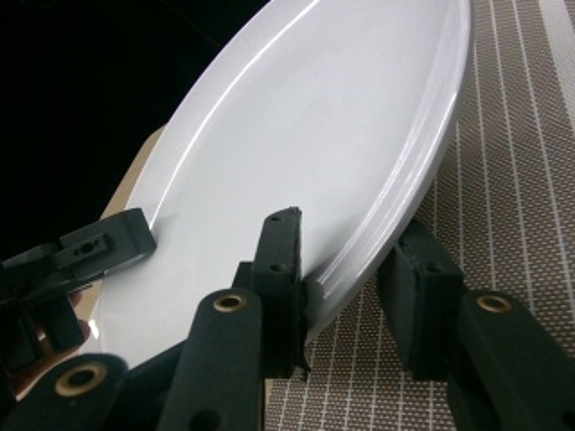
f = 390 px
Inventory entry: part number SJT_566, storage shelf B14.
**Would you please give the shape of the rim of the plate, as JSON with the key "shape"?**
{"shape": "curved"}

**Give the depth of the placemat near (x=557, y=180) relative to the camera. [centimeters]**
15.6 centimeters.

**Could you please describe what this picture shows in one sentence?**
A white plate is tilted up between the black jaws of a gripper, above a brownish woven surface with pale stripes.

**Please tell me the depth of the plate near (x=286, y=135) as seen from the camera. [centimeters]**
18.0 centimeters.

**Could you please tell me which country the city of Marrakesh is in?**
Morocco

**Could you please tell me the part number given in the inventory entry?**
SJT_566

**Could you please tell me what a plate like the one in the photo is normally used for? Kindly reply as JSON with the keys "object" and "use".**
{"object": "plate", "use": "serving or holding food"}

